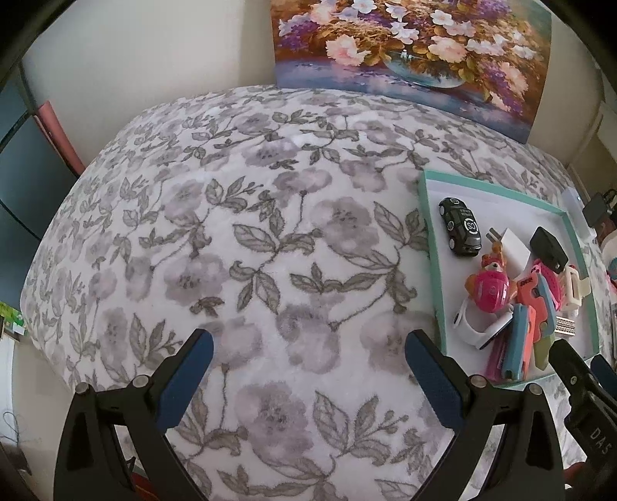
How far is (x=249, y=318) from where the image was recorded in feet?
0.661

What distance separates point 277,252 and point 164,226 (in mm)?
158

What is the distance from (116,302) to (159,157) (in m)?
0.274

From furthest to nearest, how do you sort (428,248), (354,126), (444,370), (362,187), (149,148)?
(149,148), (354,126), (362,187), (428,248), (444,370)

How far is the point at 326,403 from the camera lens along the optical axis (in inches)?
6.50

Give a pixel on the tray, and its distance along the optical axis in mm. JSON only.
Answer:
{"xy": [432, 247], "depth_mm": 199}

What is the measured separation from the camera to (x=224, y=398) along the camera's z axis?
0.170m

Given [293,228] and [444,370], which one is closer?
[444,370]

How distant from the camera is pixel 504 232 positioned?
191 millimetres

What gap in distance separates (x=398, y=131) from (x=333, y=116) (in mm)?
110

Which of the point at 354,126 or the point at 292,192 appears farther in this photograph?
the point at 354,126

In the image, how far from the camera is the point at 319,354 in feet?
0.604

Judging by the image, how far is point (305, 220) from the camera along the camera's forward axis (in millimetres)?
244

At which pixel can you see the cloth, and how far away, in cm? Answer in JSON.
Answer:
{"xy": [231, 231], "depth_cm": 24.5}

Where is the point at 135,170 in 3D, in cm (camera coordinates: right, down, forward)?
(-32.3, -17.8, 33.2)

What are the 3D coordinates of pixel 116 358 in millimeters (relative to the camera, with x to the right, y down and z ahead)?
(-214, 104, 185)

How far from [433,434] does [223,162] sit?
0.399 metres

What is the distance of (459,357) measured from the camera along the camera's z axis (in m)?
0.168

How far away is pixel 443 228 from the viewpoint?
0.742 ft
